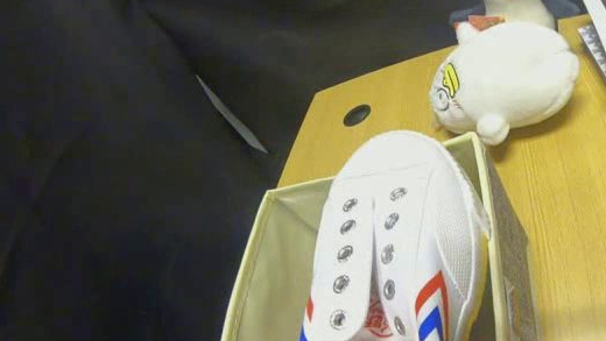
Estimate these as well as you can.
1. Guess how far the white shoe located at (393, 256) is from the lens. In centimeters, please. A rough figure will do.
15 centimeters
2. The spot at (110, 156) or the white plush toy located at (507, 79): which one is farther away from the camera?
The spot at (110, 156)
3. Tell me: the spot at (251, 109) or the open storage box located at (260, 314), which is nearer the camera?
The open storage box located at (260, 314)
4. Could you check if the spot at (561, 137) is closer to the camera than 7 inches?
No
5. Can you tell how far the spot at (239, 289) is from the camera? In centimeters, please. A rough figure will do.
29 centimeters
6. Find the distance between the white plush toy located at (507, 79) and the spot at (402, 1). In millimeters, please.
431 millimeters
